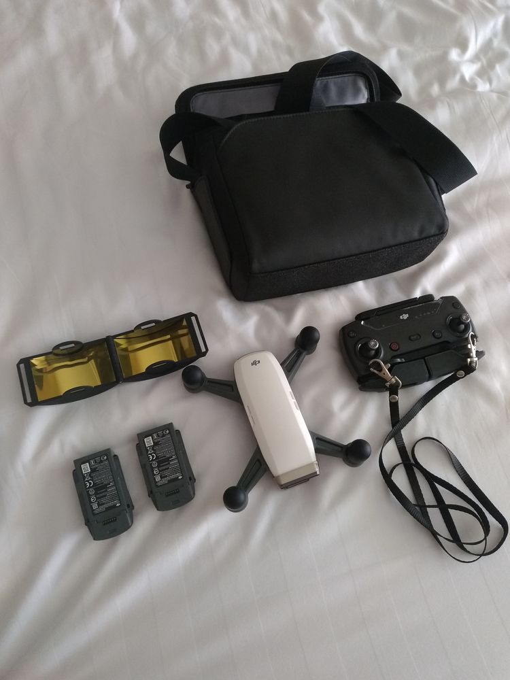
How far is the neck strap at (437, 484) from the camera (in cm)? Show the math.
Endpoints: (375, 360), (494, 553)
Physical size ≈ 21.5 cm
Size in the image = √((494 − 375)² + (553 − 360)²) = 227 px
Focal length ≈ 450 px
Depth = focal length × physical size ÷ size in the image = 450 × 21.5 ÷ 227 = 42.6 cm
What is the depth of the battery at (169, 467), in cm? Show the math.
Endpoints: (153, 428), (178, 508)
Physical size ≈ 7.8 cm
Size in the image = √((178 − 153)² + (508 − 428)²) = 84 px
Depth = focal length × physical size ÷ size in the image = 450 × 7.8 ÷ 84 = 41.8 cm
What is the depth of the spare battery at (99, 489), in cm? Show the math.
Endpoints: (89, 454), (115, 537)
Physical size ≈ 7.8 cm
Size in the image = √((115 − 89)² + (537 − 454)²) = 87 px
Depth = focal length × physical size ÷ size in the image = 450 × 7.8 ÷ 87 = 40.3 cm
